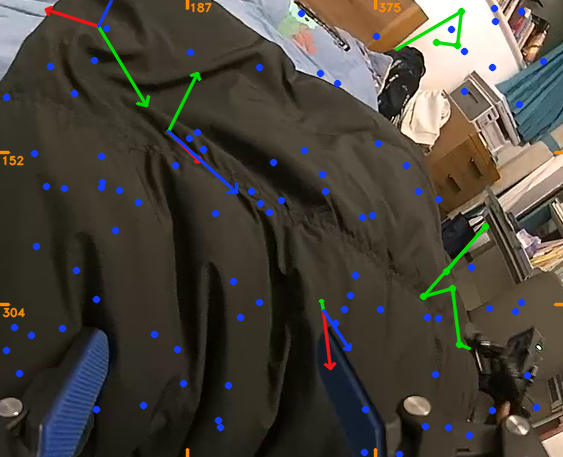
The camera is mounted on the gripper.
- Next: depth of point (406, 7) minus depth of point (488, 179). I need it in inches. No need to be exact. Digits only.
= -17
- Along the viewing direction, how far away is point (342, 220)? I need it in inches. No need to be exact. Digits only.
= 7
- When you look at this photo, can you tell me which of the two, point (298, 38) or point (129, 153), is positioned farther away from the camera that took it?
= point (298, 38)
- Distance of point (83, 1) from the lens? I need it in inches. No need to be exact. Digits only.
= 6
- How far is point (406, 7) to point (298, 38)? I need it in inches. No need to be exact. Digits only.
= 29
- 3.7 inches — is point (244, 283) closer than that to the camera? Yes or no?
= no
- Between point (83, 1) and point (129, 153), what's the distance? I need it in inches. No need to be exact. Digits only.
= 4
